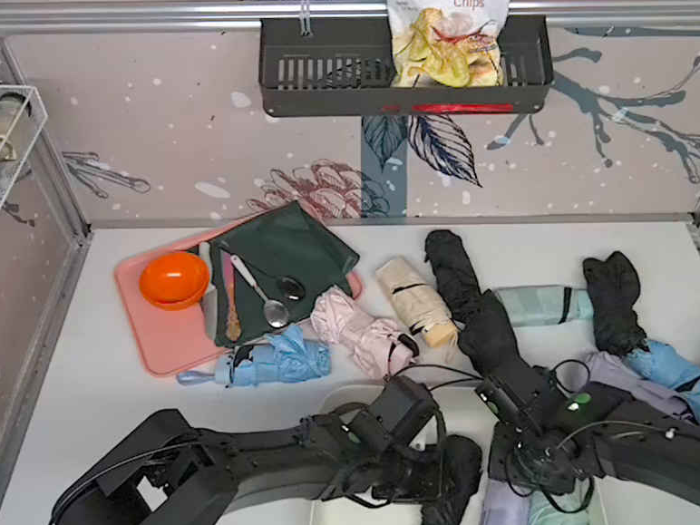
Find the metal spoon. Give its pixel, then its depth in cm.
(276, 313), 110.0 cm
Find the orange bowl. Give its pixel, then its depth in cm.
(171, 281), 109.0 cm
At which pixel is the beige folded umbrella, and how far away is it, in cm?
(412, 299), 106.7 cm
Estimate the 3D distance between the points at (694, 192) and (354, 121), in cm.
66.3
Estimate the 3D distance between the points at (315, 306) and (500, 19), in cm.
49.7
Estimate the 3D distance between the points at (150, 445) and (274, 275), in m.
0.65
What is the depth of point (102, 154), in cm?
118.2
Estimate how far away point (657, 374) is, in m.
0.98
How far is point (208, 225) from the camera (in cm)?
124.7
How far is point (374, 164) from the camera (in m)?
1.20
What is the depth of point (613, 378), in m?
0.96
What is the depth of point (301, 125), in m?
1.14
